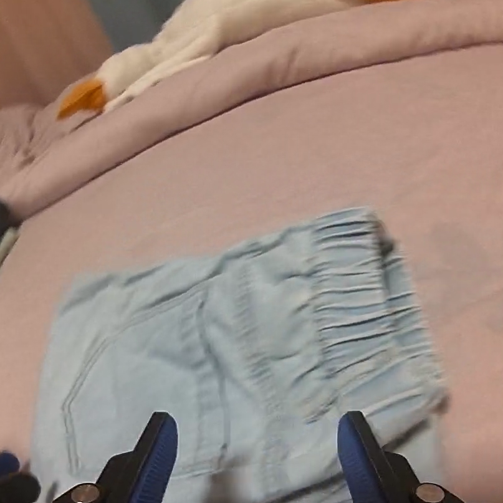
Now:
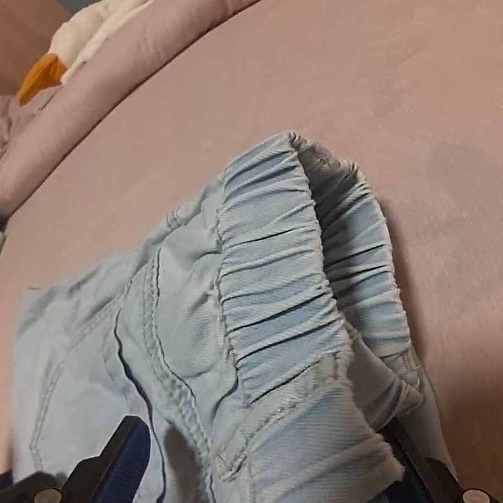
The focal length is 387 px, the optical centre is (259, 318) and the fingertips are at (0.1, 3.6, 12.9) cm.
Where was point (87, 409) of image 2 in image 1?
[143, 379]
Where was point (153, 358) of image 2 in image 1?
[247, 340]
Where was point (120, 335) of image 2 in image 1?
[204, 321]
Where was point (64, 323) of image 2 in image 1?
[116, 307]
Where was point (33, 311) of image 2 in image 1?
[83, 293]
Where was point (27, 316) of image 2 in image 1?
[74, 296]
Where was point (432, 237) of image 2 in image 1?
[425, 279]
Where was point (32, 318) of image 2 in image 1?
[80, 298]
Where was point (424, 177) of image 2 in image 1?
[424, 244]
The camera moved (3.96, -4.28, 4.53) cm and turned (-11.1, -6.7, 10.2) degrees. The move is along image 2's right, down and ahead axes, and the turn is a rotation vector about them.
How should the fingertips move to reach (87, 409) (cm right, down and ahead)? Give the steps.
Match in image 1: (143, 379)
Lens distortion: too large to triangulate
Estimated depth ≈ 15.8 cm
Right of the camera ≈ -7.7 cm
Down from the camera ≈ 4.1 cm
Offset = (right, down, depth) − fingertips = (-7.7, 4.1, 15.8) − (0.1, 3.6, 12.9) = (-7.8, 0.5, 2.9) cm
If I closed now, would that point be between the fingertips? no
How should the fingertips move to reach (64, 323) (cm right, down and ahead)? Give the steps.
Match in image 1: (116, 307)
Lens distortion: too large to triangulate
Estimated depth ≈ 19.3 cm
Right of the camera ≈ -10.7 cm
Down from the camera ≈ 0.3 cm
Offset = (right, down, depth) − fingertips = (-10.7, 0.3, 19.3) − (0.1, 3.6, 12.9) = (-10.8, -3.3, 6.4) cm
If I closed now, would that point be between the fingertips? no
